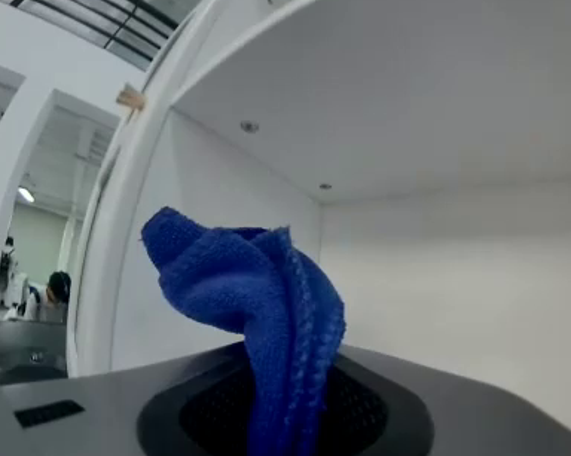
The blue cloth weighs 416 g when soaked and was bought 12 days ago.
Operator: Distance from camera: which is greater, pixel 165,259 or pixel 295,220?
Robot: pixel 295,220
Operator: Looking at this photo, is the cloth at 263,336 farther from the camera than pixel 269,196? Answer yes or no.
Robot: no
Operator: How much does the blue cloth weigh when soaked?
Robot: 416 g
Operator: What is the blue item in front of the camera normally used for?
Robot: It is a cloth, normally used for wiping and drying surfaces.
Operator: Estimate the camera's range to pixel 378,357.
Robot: 80 millimetres
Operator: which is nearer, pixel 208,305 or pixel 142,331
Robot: pixel 208,305
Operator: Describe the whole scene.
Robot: A crumpled blue cloth stands up from a dark gripper in front of a white cabinet or shelf compartment that looks empty. To the left, past the edge of the compartment, is a bright room with white walls and a ceiling light. Someone or something with a dark top is partly visible at the far left.
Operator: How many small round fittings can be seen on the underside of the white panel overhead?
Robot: There are two small round fittings.
